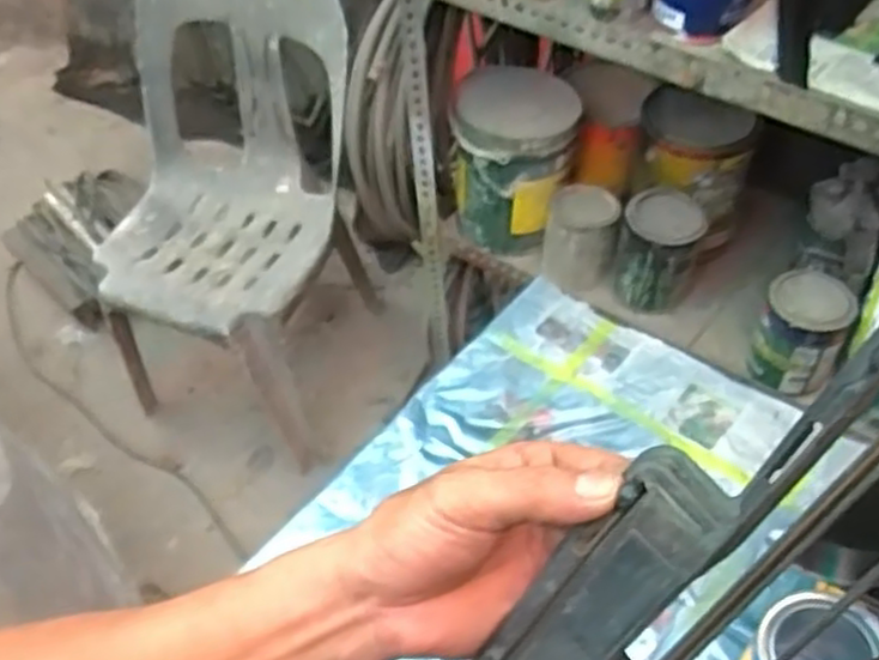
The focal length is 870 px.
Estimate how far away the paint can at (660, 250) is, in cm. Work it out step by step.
Endpoints: (674, 189), (639, 314)
Real size: about 17.8 cm
Size in pixels = sqrt((674 - 639)^2 + (314 - 189)^2) = 130 px
Distance from the camera = focal length * real size / size in pixels = 870 * 17.8 / 130 = 119.1 cm
